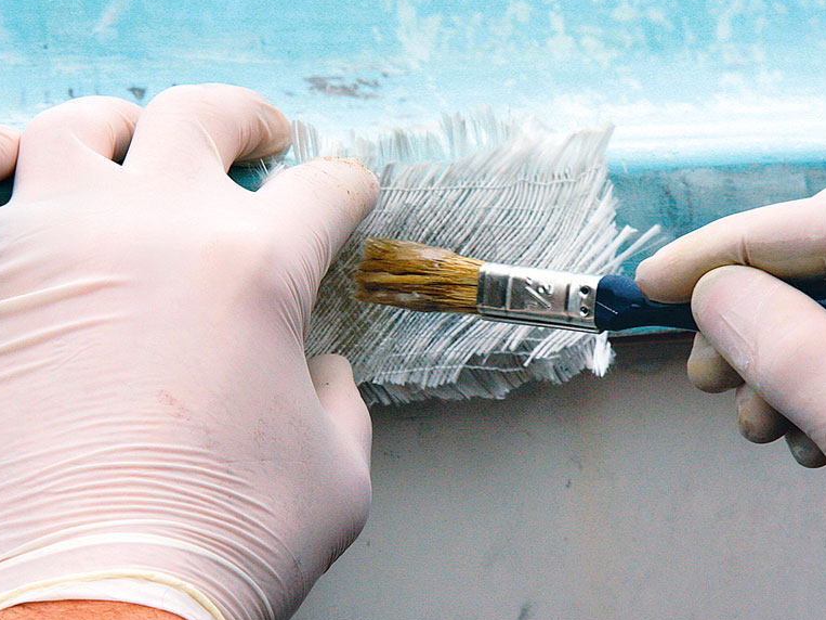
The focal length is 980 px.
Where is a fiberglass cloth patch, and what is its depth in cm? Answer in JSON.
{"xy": [479, 221], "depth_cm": 32.4}
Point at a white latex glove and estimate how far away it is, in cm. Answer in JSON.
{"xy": [132, 361], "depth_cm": 26.8}
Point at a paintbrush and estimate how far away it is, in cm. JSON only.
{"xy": [633, 310], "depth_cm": 29.1}
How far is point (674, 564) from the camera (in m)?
0.35
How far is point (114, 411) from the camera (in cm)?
26.4
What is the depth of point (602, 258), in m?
0.32
